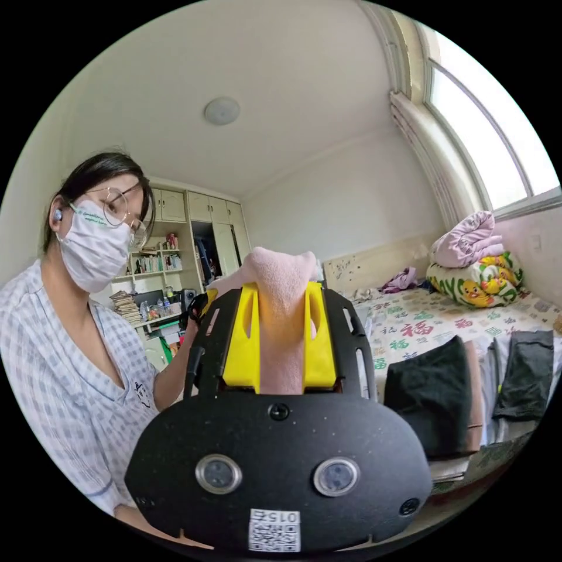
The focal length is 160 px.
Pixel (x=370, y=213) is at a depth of 6.9 feet.
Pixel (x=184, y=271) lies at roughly 8.6 feet from the camera.
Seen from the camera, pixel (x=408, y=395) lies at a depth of 1.0 feet.
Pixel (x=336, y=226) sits 8.0 feet from the camera.
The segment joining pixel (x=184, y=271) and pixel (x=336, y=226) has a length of 8.9 feet.
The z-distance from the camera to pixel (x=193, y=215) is 7.9 feet.
